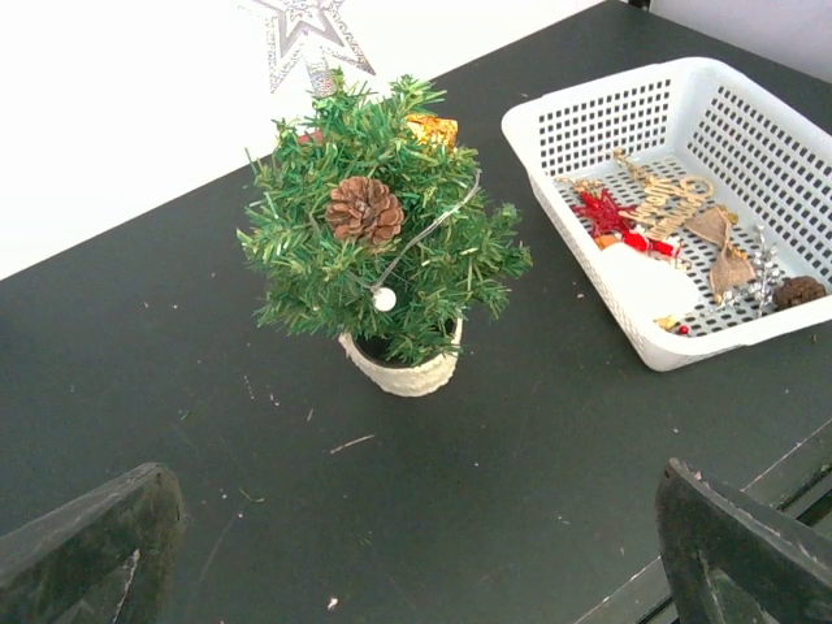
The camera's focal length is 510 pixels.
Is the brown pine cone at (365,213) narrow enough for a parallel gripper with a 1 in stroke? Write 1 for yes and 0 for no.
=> 0
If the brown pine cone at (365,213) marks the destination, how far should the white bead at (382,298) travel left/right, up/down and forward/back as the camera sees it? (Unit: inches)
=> 0.2 in left, then 1.8 in up, then 1.8 in back
